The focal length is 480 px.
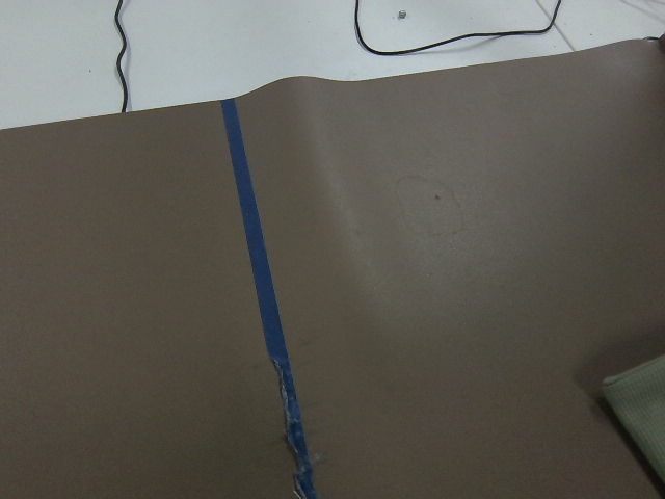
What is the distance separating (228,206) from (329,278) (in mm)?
81

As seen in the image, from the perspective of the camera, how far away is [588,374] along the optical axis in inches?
10.22

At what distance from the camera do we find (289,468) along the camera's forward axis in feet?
0.755

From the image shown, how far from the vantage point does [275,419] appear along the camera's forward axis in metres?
0.241

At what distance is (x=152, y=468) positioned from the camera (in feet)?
0.747

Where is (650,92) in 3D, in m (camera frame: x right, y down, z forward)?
(0.250, -0.126, 0.377)

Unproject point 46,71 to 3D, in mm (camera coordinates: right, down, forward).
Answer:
(-300, -190, 503)

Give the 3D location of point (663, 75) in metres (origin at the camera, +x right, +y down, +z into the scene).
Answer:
(0.267, -0.143, 0.387)

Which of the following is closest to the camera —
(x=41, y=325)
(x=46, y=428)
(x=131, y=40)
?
(x=46, y=428)

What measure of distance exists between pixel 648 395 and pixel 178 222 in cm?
28.1

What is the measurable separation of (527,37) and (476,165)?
1.130 ft

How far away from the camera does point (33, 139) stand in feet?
1.065

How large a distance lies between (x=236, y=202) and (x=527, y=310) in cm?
18.7

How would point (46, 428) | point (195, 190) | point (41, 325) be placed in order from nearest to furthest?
point (46, 428) → point (41, 325) → point (195, 190)

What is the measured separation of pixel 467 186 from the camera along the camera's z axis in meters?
0.321

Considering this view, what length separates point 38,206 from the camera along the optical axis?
29.8 cm

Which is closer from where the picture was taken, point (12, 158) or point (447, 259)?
point (447, 259)

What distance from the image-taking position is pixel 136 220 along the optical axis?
296mm

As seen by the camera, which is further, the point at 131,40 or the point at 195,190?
the point at 131,40

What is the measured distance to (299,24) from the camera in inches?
22.34

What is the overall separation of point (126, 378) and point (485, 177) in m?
0.251

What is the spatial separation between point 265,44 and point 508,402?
1.514 feet
